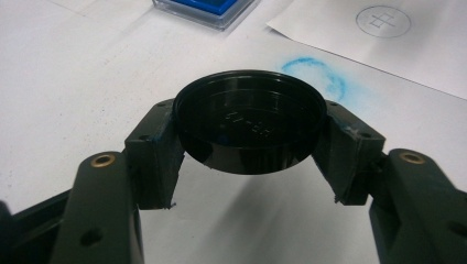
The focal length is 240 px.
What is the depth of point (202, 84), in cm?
9.2
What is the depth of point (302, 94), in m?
0.091
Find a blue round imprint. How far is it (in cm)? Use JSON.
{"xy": [305, 68], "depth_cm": 17.4}
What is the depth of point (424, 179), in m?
0.056
